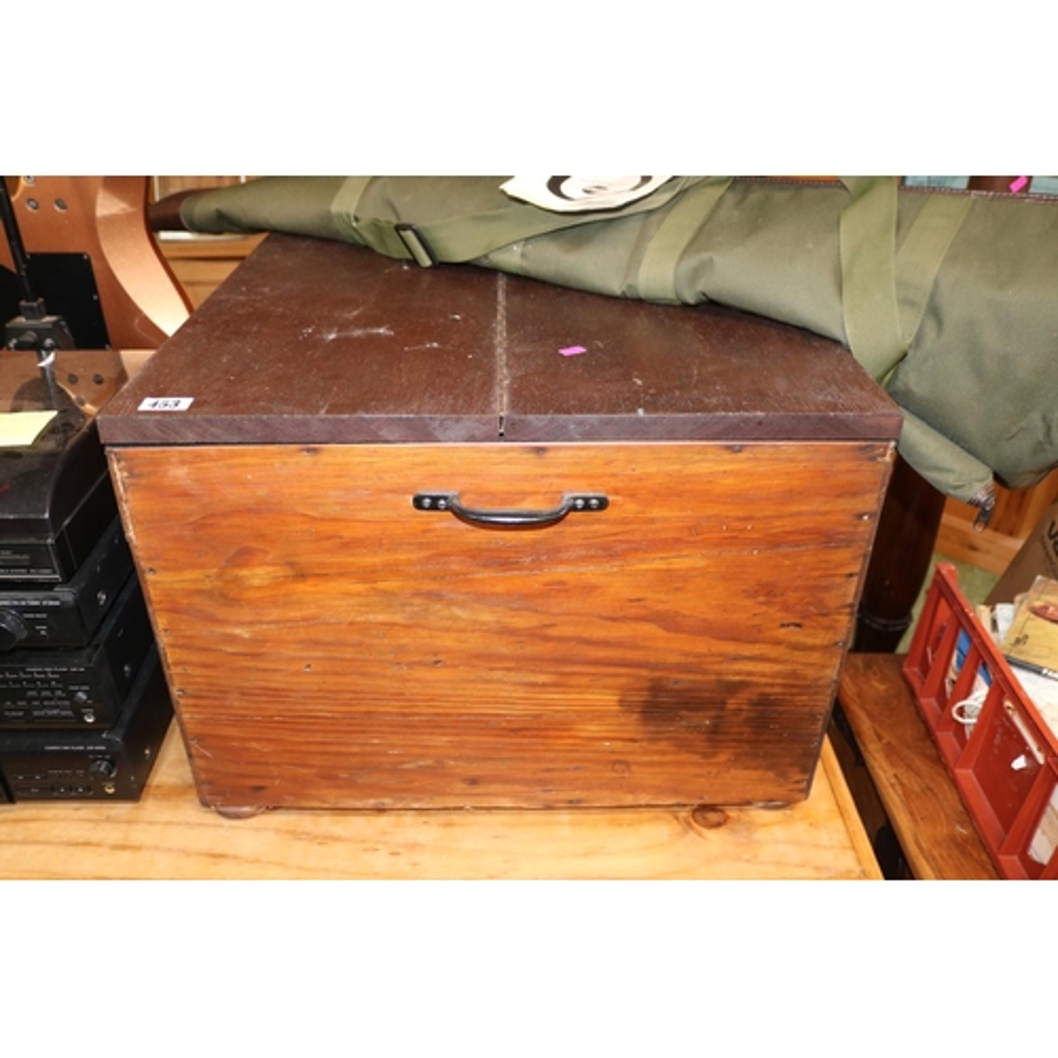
What is the true 3D distance from the dark brown box lid located at (x=481, y=362) to the wooden box located at (x=455, y=604) in millimetres?
199 mm
From where this photo was taken, how far away is the wooden box located at (x=455, y=604) in millimetres?
1168 mm
How far would I have to move to get from the surface at (x=843, y=502) to the black metal handle located at (x=511, y=515) in a straight line in millimetres?
265 mm
What's the depth to the black metal handle in millimetres?
1110 mm
Find the distance between the dark brown box lid and the camera. (Unit: millimetres)
1172 mm
Find the distance between the surface at (x=843, y=502) and the camera. (Unit: millimetres)
1134 mm
Is distance camera to the surface at (x=731, y=692) smaller than 1700 mm?
yep
